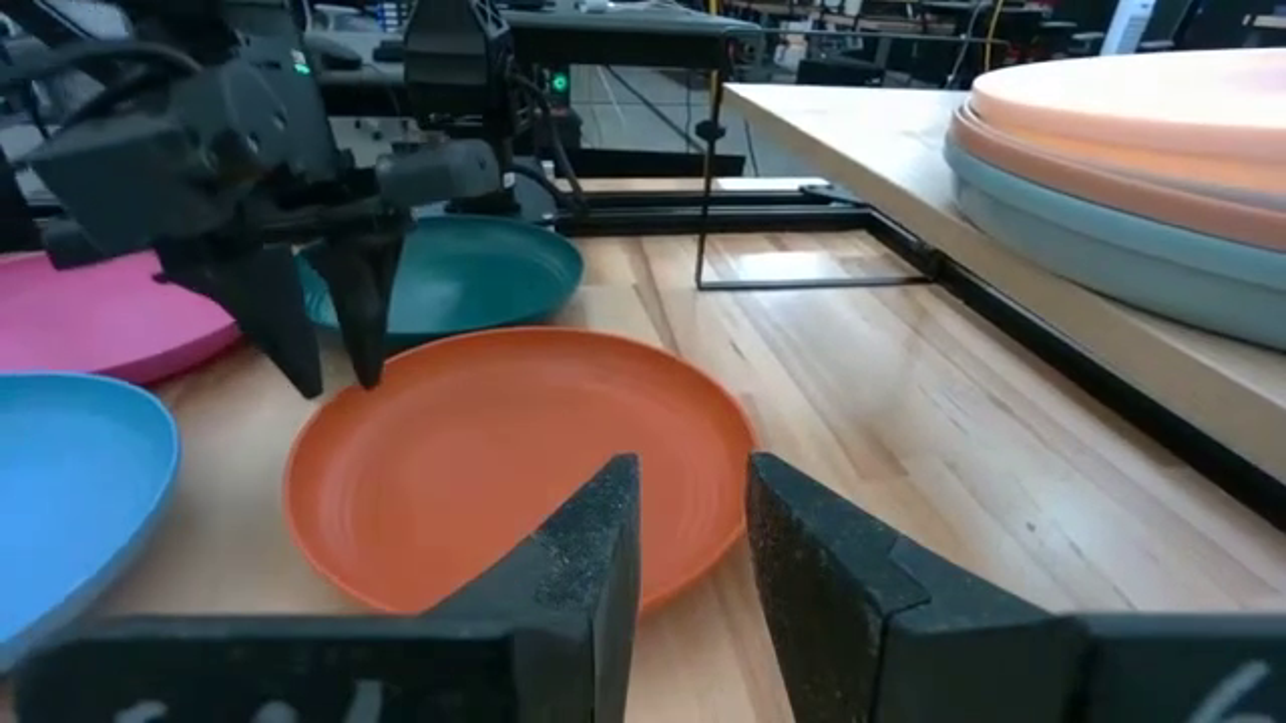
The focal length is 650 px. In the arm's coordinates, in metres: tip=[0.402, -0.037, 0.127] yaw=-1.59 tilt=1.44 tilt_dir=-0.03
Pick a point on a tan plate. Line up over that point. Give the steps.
Tan plate: at (1248, 223)
Going straight down, the gripper lands: below the image
Offset right in the image: about 0.103 m
Offset up in the image: about 0.034 m
Image right, in the arm's axes = (cos(yaw), sin(yaw)) = (cos(-1.59), sin(-1.59)) = (-0.019, -1.000)
Image up, in the arm's axes = (-sin(yaw), cos(yaw)) = (1.000, -0.019)
Move = offset right * image right + offset up * image up = 0.103 * (-0.019, -1.000) + 0.034 * (1.000, -0.019) = (0.032, -0.104) m
New position = tip + move = (0.402, -0.037) + (0.032, -0.104) = (0.434, -0.141) m
Length of the move = sqrt(0.032^2 + (-0.104)^2) = 0.109 m
Already lined up (within 0.02 m)? 0.109 >= 0.02, so no
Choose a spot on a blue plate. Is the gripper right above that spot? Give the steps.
Blue plate: at (1202, 280)
Going straight down, the gripper lands: below the image
Offset right in the image: about 0.104 m
Offset up in the image: about 0.038 m
Image right, in the arm's axes = (cos(yaw), sin(yaw)) = (cos(-1.59), sin(-1.59)) = (-0.019, -1.000)
Image up, in the arm's axes = (-sin(yaw), cos(yaw)) = (1.000, -0.019)
Move = offset right * image right + offset up * image up = 0.104 * (-0.019, -1.000) + 0.038 * (1.000, -0.019) = (0.036, -0.105) m
New position = tip + move = (0.402, -0.037) + (0.036, -0.105) = (0.438, -0.142) m
Length of the move = sqrt(0.036^2 + (-0.105)^2) = 0.111 m
Lined up (within 0.02 m)? 0.111 >= 0.02, so no
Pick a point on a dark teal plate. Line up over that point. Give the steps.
Dark teal plate: at (489, 270)
Going straight down, the gripper lands: below the image
Offset right in the image: about -0.118 m
Offset up in the image: about 0.374 m
Image right, in the arm's axes = (cos(yaw), sin(yaw)) = (cos(-1.59), sin(-1.59)) = (-0.019, -1.000)
Image up, in the arm's axes = (-sin(yaw), cos(yaw)) = (1.000, -0.019)
Move = offset right * image right + offset up * image up = -0.118 * (-0.019, -1.000) + 0.374 * (1.000, -0.019) = (0.376, 0.111) m
New position = tip + move = (0.402, -0.037) + (0.376, 0.111) = (0.778, 0.074) m
Length of the move = sqrt(0.376^2 + 0.111^2) = 0.392 m
Already lined up (within 0.02 m)? 0.392 >= 0.02, so no
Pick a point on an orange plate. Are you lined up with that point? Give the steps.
Orange plate: at (439, 460)
Going straight down, the gripper lands: below the image
Offset right in the image: about -0.099 m
Offset up in the image: about 0.161 m
Image right, in the arm's axes = (cos(yaw), sin(yaw)) = (cos(-1.59), sin(-1.59)) = (-0.019, -1.000)
Image up, in the arm's axes = (-sin(yaw), cos(yaw)) = (1.000, -0.019)
Move = offset right * image right + offset up * image up = -0.099 * (-0.019, -1.000) + 0.161 * (1.000, -0.019) = (0.163, 0.096) m
New position = tip + move = (0.402, -0.037) + (0.163, 0.096) = (0.565, 0.059) m
Length of the move = sqrt(0.163^2 + 0.096^2) = 0.189 m
Lined up (within 0.02 m)? 0.189 >= 0.02, so no
